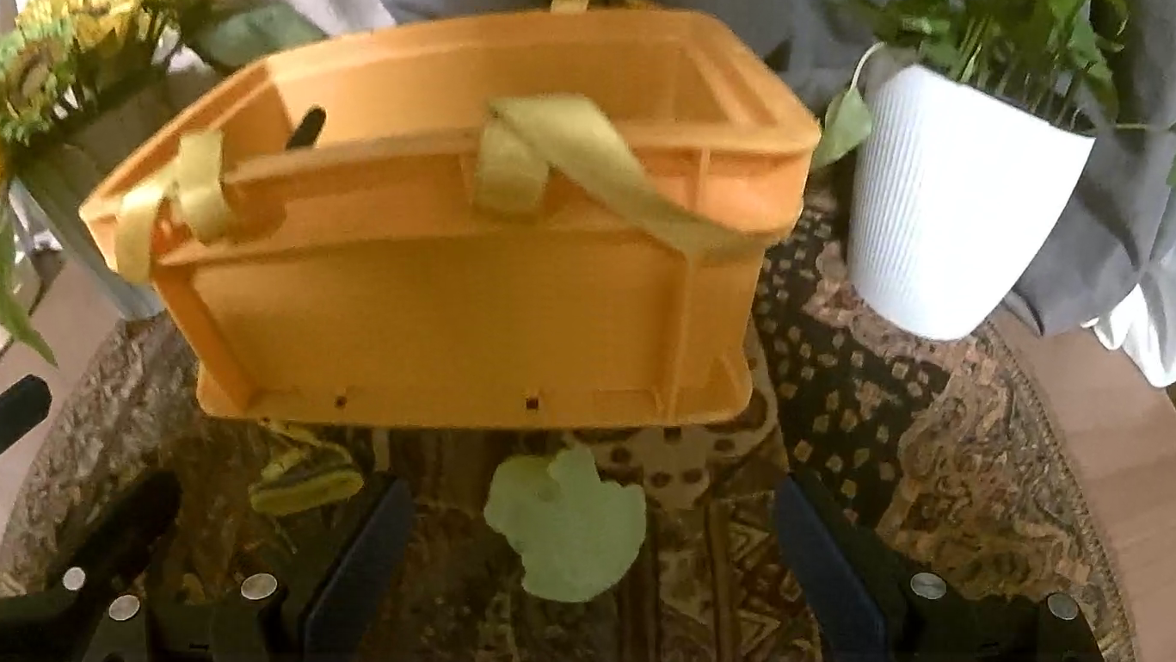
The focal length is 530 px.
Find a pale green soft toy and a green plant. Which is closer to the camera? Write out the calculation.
Pale green soft toy: pixel (572, 535), depth ≈ 17.6 cm
Green plant: pixel (963, 220), depth ≈ 21.6 cm
Depths: 17.6 < 21.6
Closer to the camera: pale green soft toy
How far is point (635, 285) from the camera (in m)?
0.193
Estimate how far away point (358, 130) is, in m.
0.305
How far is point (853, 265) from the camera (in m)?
0.310
